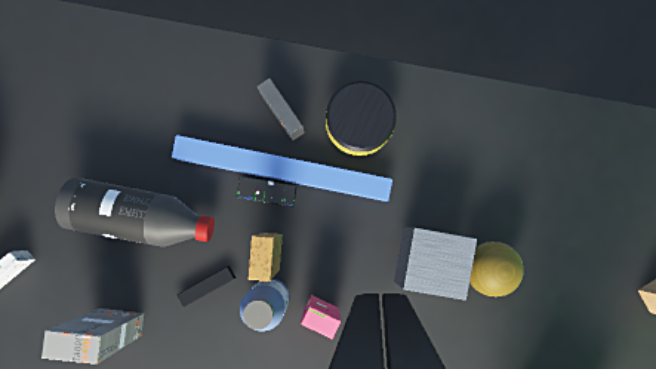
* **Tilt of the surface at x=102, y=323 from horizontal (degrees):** 90
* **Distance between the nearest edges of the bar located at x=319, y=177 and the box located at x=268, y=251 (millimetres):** 66
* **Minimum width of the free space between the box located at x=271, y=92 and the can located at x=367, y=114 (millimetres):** 28
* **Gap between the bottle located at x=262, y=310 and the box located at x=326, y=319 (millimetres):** 21
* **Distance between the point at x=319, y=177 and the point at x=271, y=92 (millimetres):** 112
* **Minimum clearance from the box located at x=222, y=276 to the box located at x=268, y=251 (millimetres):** 34
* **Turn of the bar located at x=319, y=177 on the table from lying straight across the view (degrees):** 11
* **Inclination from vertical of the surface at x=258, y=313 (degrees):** 90
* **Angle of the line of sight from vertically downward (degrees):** 5
